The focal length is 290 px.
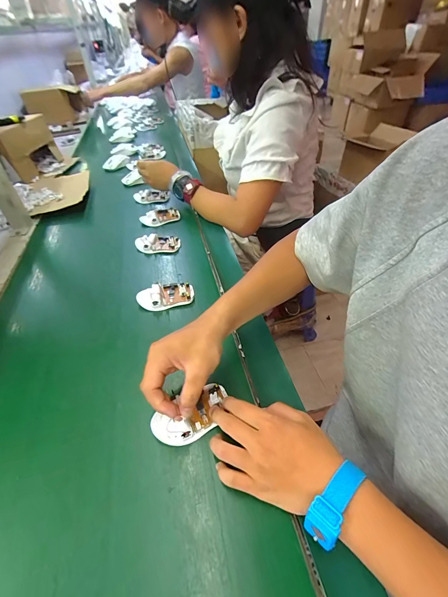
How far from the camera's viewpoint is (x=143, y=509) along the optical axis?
29.7cm

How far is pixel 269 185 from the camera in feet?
2.052

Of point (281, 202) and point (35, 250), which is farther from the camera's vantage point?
point (281, 202)

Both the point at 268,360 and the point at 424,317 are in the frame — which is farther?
the point at 268,360

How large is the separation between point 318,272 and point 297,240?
0.187 ft

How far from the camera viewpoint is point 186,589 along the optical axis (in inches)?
9.85

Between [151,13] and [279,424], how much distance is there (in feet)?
7.454

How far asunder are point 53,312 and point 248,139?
0.552 metres

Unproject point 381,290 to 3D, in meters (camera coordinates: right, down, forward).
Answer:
(0.166, -0.009, 0.303)

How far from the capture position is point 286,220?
87.6 centimetres

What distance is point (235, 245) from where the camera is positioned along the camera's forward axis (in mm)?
965

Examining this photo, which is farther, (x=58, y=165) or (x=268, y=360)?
(x=58, y=165)

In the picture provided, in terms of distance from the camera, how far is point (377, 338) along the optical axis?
33.3cm

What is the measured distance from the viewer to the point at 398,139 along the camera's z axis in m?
1.550

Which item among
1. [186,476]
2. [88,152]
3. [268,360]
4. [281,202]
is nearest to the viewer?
[186,476]

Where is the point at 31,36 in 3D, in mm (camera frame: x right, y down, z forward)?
(-1145, -1561, 1710)

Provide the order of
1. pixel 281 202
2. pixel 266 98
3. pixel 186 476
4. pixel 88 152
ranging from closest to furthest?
pixel 186 476 < pixel 266 98 < pixel 281 202 < pixel 88 152

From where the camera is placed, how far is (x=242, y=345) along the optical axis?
1.435ft

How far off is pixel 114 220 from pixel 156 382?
0.587 m

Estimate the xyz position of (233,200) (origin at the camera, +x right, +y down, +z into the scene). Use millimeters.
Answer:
(22, -218, 643)

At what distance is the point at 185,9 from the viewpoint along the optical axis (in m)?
0.632

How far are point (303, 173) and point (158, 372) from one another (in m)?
0.686

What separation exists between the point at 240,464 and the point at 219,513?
5.6 centimetres
